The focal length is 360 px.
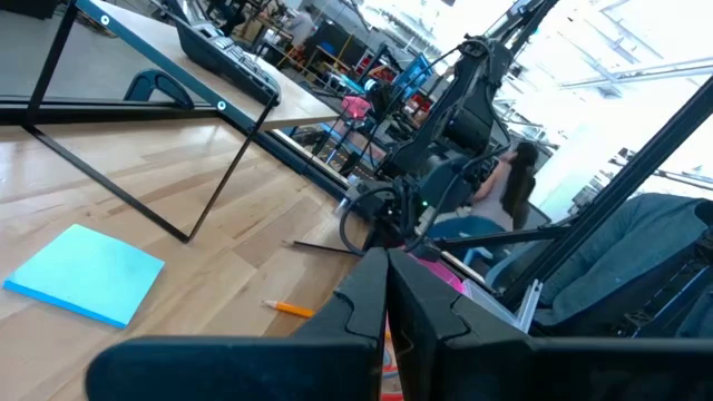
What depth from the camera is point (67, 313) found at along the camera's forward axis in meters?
0.24

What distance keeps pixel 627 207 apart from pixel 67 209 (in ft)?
3.14

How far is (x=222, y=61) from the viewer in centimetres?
37.2

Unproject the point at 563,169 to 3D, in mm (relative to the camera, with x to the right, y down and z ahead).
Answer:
(2257, -377, 3965)

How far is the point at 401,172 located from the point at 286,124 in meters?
0.36

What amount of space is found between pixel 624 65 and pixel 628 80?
0.17m

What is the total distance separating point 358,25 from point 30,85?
301.0cm

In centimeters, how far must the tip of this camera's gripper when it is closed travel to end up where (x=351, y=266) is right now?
45.4

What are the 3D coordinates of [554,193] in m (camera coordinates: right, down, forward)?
(2.151, -0.118, 3.954)

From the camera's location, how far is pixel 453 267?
835 millimetres

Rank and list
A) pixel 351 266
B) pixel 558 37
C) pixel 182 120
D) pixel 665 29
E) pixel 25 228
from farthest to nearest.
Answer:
pixel 558 37
pixel 665 29
pixel 182 120
pixel 351 266
pixel 25 228

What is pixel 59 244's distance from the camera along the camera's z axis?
0.903 feet

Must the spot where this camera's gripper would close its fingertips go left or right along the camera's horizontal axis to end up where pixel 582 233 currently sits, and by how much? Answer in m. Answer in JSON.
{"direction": "right", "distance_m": 0.440}

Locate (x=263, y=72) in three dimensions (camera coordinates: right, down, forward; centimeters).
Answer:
(-11.8, -16.2, 44.6)

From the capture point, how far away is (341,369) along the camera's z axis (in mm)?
34

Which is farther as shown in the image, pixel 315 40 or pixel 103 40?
pixel 315 40

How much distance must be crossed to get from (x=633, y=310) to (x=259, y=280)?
0.80m

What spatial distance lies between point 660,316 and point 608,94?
410.7 centimetres

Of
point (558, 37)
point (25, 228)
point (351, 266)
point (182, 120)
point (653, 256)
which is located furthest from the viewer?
point (558, 37)

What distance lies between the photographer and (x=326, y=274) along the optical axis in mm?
493

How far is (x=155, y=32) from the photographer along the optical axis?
364 millimetres

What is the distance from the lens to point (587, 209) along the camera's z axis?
72.0cm

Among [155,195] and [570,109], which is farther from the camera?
[570,109]

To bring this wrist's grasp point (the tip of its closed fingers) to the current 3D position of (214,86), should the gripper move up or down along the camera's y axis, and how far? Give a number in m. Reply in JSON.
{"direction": "up", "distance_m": 0.131}

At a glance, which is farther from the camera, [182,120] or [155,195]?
[182,120]

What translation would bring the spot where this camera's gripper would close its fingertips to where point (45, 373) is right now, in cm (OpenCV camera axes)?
(-19.2, 7.9, 9.8)

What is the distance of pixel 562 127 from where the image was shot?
4.18 metres
